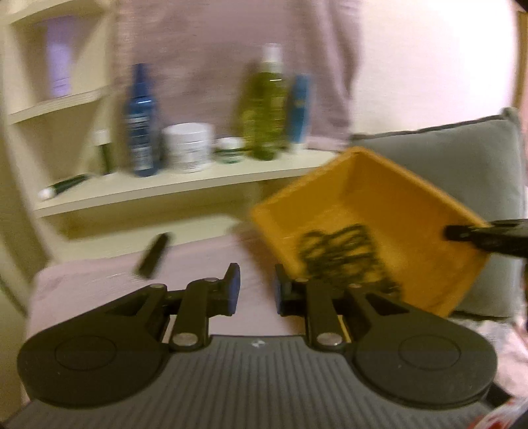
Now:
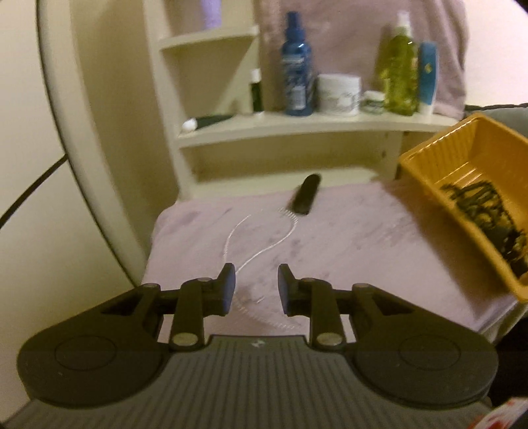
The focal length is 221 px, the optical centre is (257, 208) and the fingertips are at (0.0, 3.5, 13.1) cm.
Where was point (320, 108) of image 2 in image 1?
[167, 164]
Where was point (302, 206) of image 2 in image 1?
[145, 271]
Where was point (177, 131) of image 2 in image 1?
[36, 199]
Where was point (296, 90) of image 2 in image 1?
[140, 150]
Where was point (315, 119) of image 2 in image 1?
[159, 180]
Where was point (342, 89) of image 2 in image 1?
[184, 146]
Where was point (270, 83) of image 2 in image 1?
[122, 140]
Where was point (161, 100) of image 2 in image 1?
[18, 175]
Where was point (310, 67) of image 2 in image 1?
[158, 120]
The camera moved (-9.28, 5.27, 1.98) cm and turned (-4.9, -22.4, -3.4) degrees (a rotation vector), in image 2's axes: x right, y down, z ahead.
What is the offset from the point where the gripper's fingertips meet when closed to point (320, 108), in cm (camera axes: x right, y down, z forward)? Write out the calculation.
In image 1: (167, 164)
Lens distortion: too large to triangulate
Depth by eye ≈ 27.0 cm
Right of the camera ≈ 8.6 cm
Down from the camera ≈ -13.7 cm
From the fingertips = (right, down, depth) - fingertips = (8.6, -13.7, 27.0) - (0.0, 3.5, 13.1) = (8.6, -17.2, 13.9) cm
Would closing now pinch that exact spot? no
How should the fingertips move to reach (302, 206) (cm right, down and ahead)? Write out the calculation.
In image 1: (145, 271)
Lens distortion: too large to triangulate
Depth by eye ≈ 25.5 cm
Right of the camera = (x - centre x) × depth / focal length = (302 - 257) × 25.5 / 221 = 5.2 cm
Down from the camera = (y - centre y) × depth / focal length = (206 - 208) × 25.5 / 221 = -0.2 cm
From the fingertips = (right, down, depth) - fingertips = (5.2, -0.2, 25.5) - (0.0, 3.5, 13.1) = (5.2, -3.7, 12.4) cm
Would closing now pinch that exact spot? no
